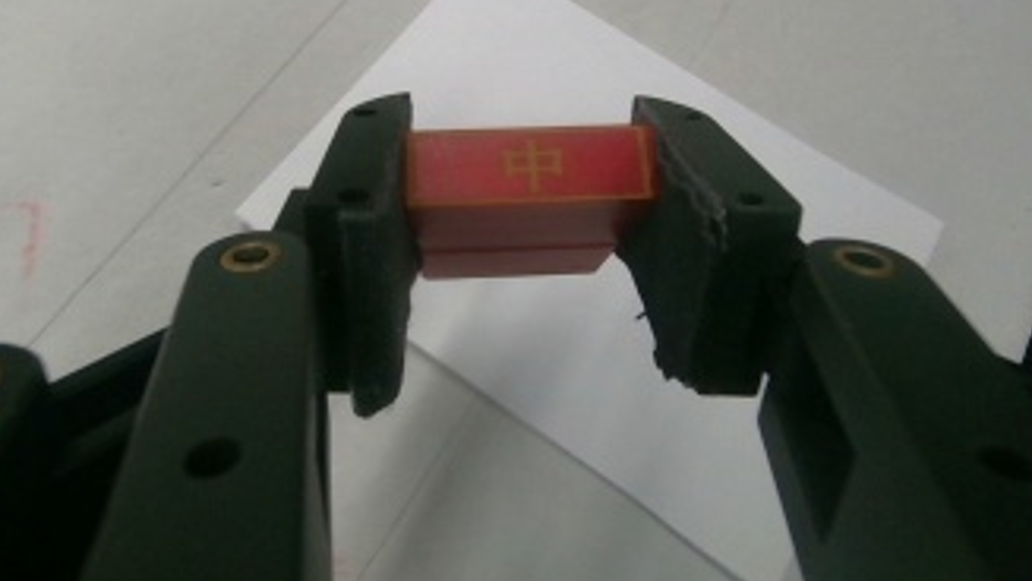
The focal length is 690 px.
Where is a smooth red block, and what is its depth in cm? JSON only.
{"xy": [525, 194], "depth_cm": 8.0}
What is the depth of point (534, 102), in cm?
18.5
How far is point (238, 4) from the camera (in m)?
0.192
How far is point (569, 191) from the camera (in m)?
0.081
